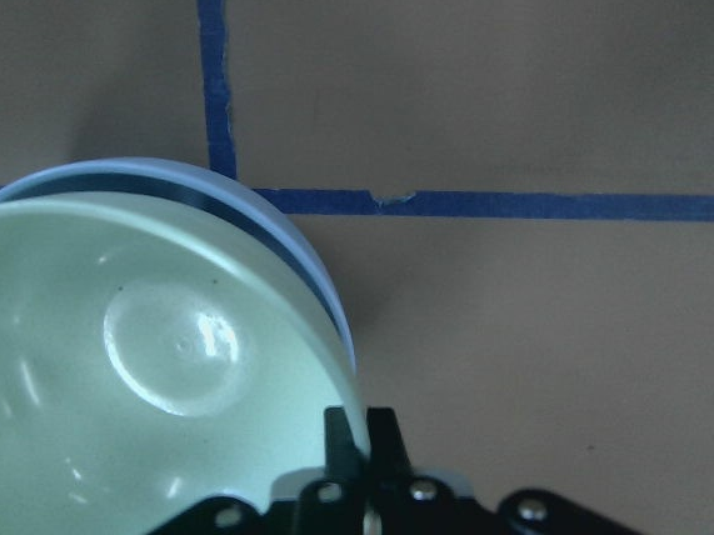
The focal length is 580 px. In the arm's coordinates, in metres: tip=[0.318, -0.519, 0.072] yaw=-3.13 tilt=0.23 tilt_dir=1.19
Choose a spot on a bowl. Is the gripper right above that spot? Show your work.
Bowl: pixel (126, 365)
Spot straight below the gripper: (362, 320)
Error right in the picture: about -0.083 m
Error up in the picture: about -0.003 m
Picture right, in the arm's axes = (cos(yaw), sin(yaw)) = (cos(-3.13), sin(-3.13)) = (-1.000, -0.012)
Picture up, in the arm's axes = (-sin(yaw), cos(yaw)) = (0.012, -1.000)
Move = error right * picture right + error up * picture up = -0.083 * (-1.000, -0.012) + (-0.003) * (0.012, -1.000) = (0.083, 0.004) m
New position = tip + move = (0.318, -0.519) + (0.083, 0.004) = (0.401, -0.515) m
Distance to move = sqrt(0.083^2 + 0.004^2) = 0.083 m
Lined up (within 0.02 m)? 0.083 >= 0.02, so no
